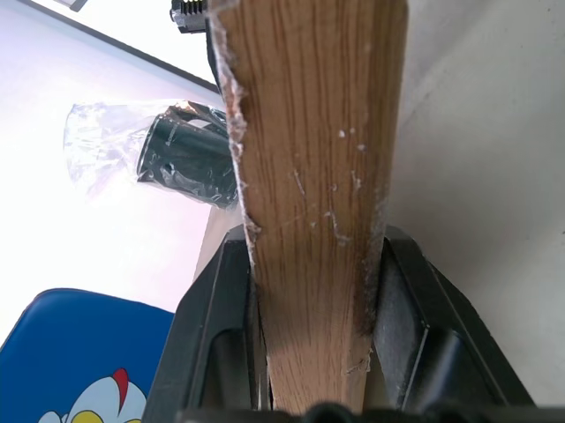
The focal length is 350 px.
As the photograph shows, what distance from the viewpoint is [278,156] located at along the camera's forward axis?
0.199 ft

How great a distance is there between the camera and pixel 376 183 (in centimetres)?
6.3

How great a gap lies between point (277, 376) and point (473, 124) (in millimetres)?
101

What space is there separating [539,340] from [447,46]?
11.8cm

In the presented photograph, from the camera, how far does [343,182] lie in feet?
0.203

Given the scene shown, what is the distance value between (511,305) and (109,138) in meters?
0.521

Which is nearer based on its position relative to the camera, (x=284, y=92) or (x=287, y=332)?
(x=284, y=92)

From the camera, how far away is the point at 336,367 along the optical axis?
3.64 inches

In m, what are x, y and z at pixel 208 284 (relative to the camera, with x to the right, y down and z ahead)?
(-0.015, 0.015, 0.071)

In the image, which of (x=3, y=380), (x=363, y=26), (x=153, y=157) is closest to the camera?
(x=363, y=26)

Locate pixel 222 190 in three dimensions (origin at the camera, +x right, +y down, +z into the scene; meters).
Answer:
(-0.087, -0.031, 0.499)

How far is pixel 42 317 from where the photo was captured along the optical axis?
0.317 meters

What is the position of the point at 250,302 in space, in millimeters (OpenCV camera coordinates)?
(-6, 18, 68)

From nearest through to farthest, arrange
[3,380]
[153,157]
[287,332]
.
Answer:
[287,332] → [3,380] → [153,157]

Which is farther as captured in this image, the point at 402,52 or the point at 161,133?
the point at 161,133

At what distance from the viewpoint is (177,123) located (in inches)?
17.62

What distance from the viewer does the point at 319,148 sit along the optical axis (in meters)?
0.060

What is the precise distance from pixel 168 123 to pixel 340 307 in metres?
0.419

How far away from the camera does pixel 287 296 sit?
75 millimetres

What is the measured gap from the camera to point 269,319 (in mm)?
80

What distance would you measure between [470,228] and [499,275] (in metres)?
0.017

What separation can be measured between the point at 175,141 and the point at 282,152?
40.5cm

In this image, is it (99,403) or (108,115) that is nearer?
(99,403)
